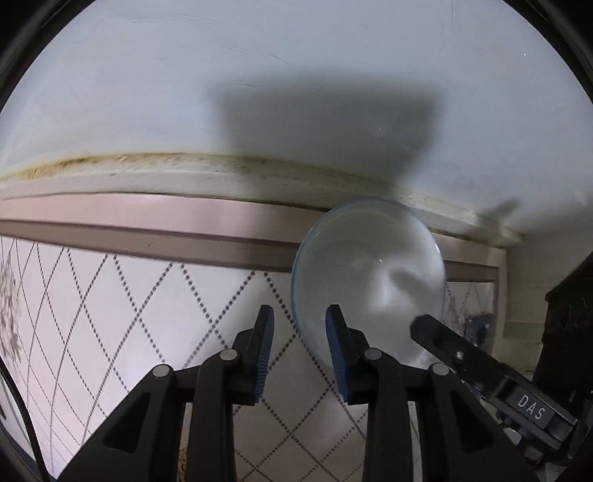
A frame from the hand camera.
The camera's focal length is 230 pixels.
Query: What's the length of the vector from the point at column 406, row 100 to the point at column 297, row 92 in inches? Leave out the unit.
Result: 2.6
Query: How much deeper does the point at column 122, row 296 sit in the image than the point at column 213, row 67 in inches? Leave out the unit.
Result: 2.8
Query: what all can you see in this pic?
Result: a round whitish bowl or cup, black gripper fingers, a pale surface with a diamond line pattern, and a plain white surface with a shadow on it.
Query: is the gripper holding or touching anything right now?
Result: its open fingers are on either side of the whitish round container's rim, but it doesn't clearly have a grip on it.
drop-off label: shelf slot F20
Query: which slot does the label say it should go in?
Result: slot F20
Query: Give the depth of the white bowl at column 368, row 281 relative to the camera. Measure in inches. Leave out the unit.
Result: 8.1
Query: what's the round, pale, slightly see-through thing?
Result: a bowl or cup
